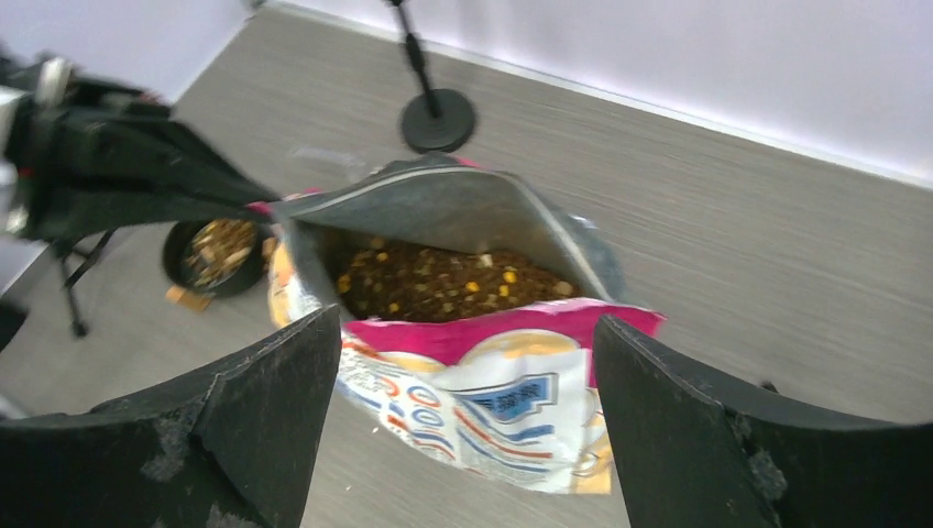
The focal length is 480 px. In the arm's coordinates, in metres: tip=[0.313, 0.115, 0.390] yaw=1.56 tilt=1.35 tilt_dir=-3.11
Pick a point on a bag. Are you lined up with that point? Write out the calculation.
Bag: at (478, 387)
Spot straight below the gripper: (498, 403)
Gap right in the image ≈ -0.011 m
Gap up in the image ≈ 0.007 m
Image right, in the arm's axes = (cos(yaw), sin(yaw)) = (cos(1.56), sin(1.56)) = (0.011, 1.000)
Image up, in the arm's axes = (-sin(yaw), cos(yaw)) = (-1.000, 0.011)
Move = gap right · image right + gap up · image up = -0.011 · (0.011, 1.000) + 0.007 · (-1.000, 0.011) = (-0.007, -0.011) m
Goal = tip + move = (0.313, 0.115) + (-0.007, -0.011) = (0.306, 0.104) m
Distance to move = √((-0.007)² + (-0.011)²) = 0.013 m
Lined up (within 0.02 m)? 0.013 < 0.02, so yes
